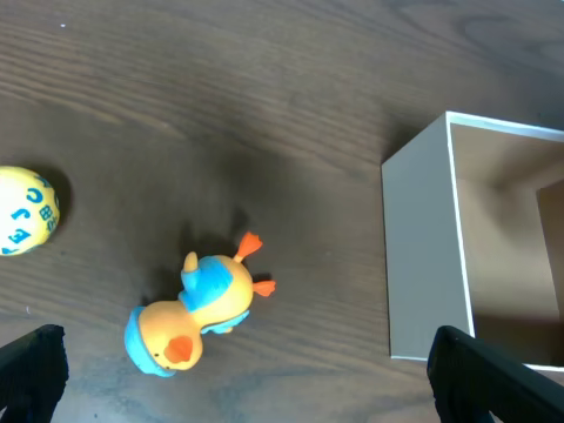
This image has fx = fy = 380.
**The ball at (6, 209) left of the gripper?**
yes

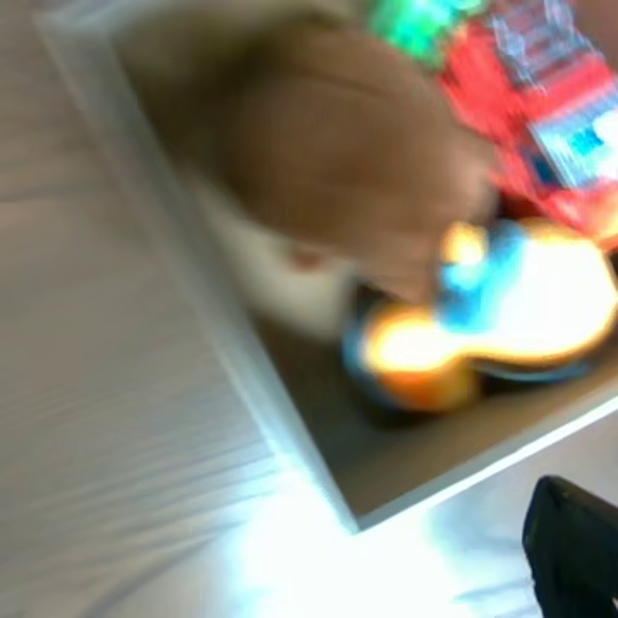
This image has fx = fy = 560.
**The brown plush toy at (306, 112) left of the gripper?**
no

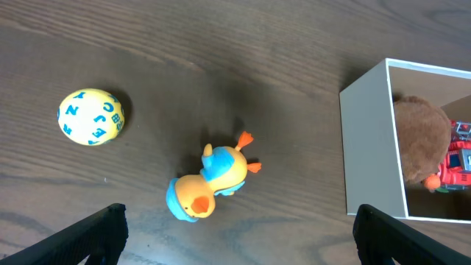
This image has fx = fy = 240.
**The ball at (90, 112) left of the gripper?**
yes

